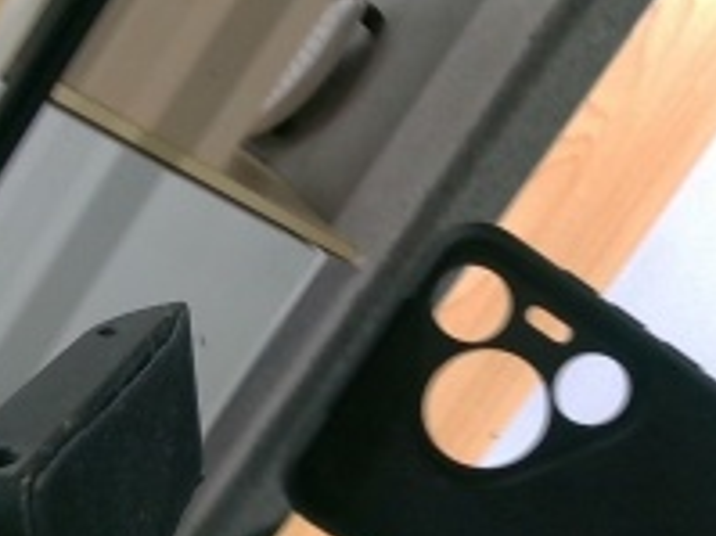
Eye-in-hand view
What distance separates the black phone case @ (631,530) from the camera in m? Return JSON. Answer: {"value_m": 0.179}
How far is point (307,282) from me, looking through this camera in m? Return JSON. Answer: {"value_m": 1.470}
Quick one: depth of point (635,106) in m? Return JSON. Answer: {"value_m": 0.362}
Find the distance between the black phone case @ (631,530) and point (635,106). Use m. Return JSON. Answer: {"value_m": 0.239}
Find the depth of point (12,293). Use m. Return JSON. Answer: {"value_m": 1.250}
